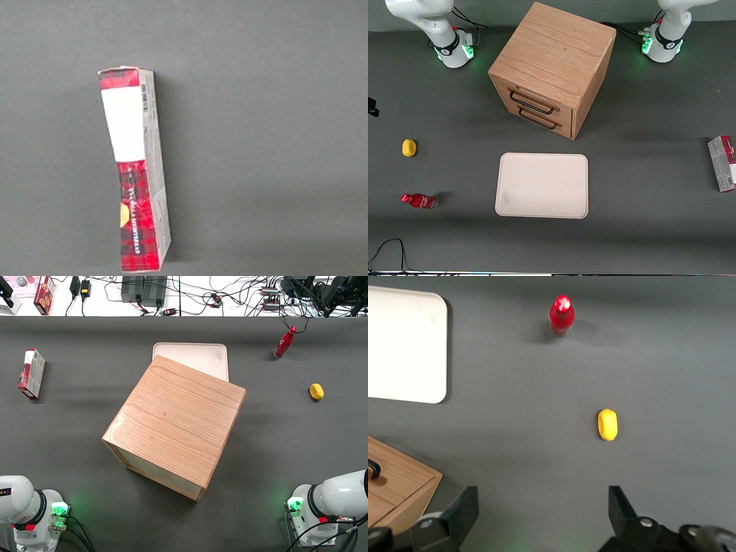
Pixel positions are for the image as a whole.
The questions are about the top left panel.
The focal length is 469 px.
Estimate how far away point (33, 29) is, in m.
0.500
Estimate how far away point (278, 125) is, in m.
0.523
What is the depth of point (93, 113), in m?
0.524
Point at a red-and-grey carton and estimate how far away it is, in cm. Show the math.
Position in the image: (134, 170)
Edge pixels: (124, 66), (147, 272)
Size in the image = √((147 − 124)² + (272 − 66)²) = 207 px
Actual size ≈ 21.6 cm
Distance = focal length × actual size ÷ size in the image = 469 × 21.6 ÷ 207 = 48.9 cm
